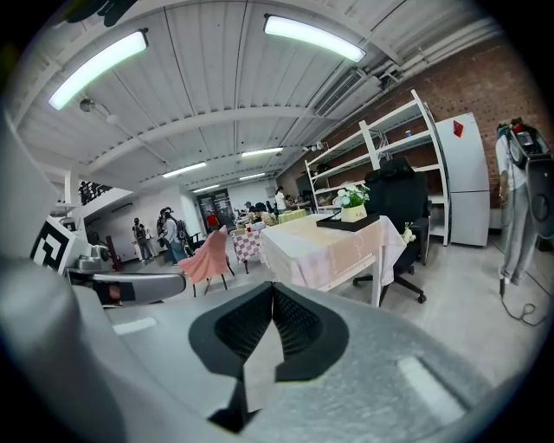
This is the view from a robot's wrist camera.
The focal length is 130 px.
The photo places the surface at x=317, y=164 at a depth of three hundred forty-nine centimetres.
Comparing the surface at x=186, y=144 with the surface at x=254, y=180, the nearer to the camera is the surface at x=186, y=144.
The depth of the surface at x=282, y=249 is fifty-seven centimetres.
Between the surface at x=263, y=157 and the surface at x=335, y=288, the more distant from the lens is the surface at x=263, y=157.
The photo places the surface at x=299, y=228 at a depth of eighty-nine centimetres.
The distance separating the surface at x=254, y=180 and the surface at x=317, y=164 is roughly two hundred ninety-six centimetres.
